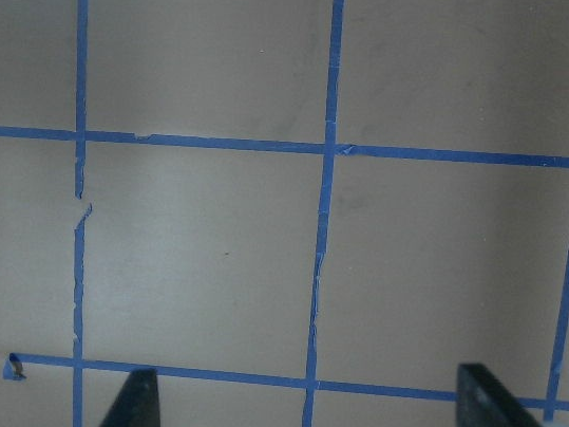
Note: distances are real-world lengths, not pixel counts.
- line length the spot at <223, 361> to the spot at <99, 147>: 0.250 m
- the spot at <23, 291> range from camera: 0.506 m
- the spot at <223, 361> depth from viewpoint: 0.508 m
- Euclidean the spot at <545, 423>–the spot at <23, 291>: 0.548 m
